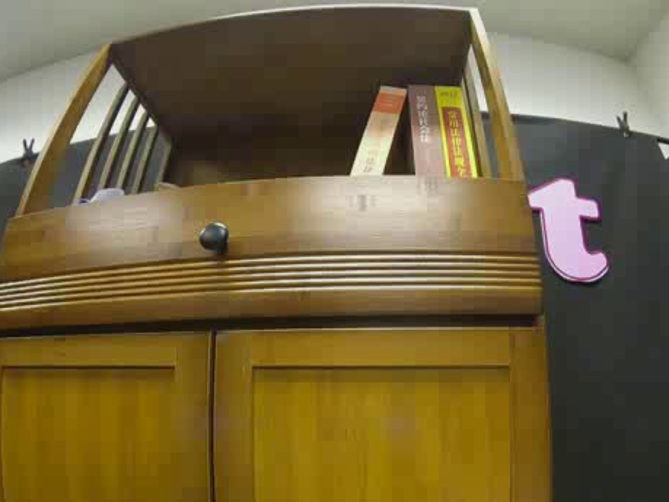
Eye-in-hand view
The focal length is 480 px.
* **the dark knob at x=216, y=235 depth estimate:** 40.3 cm
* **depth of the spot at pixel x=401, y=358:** 35.8 cm
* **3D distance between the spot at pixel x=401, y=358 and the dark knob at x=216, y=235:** 19.9 cm
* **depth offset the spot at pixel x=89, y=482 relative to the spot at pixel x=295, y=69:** -43.5 cm
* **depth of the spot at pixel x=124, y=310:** 40.1 cm
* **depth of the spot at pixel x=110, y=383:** 38.0 cm
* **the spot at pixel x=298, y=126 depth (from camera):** 95.0 cm
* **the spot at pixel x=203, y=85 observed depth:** 80.8 cm
